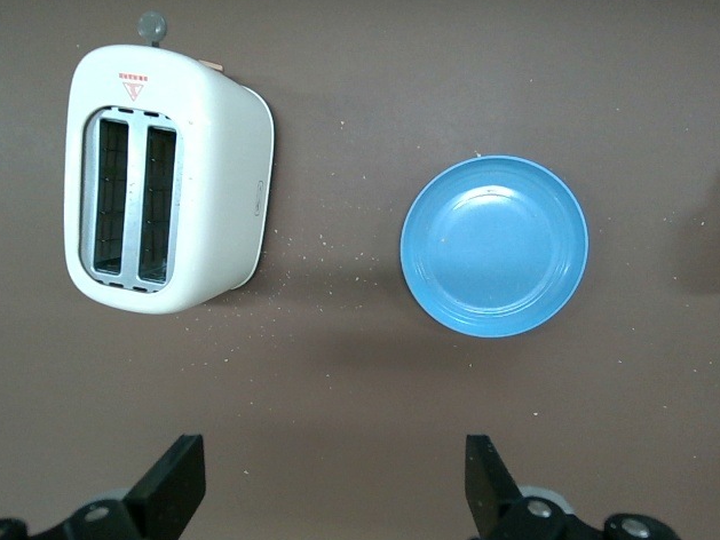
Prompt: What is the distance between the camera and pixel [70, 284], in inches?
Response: Depth: 22.4 in.

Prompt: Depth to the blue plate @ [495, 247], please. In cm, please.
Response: 49.5 cm, roughly.

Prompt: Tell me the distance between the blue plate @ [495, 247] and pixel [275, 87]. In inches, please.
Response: Close to 12.0 in.

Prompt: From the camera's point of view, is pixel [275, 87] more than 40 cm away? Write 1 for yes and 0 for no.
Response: 1

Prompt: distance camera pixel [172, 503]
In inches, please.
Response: It's about 4.9 in away.

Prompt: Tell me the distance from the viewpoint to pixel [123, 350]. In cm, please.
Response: Pixel [123, 350] sits about 57.6 cm away.

